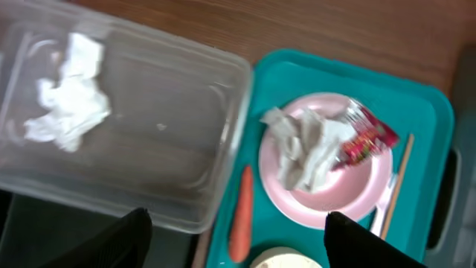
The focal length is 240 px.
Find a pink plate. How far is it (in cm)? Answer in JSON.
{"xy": [335, 196], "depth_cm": 33.0}
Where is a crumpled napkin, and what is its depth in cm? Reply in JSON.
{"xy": [68, 97], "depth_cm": 28.9}
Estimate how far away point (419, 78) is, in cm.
36.3
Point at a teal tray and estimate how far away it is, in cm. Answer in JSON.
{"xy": [424, 112], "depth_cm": 35.9}
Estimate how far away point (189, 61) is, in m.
0.337
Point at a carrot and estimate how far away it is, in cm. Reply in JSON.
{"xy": [239, 212], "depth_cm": 32.4}
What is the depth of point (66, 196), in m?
0.235
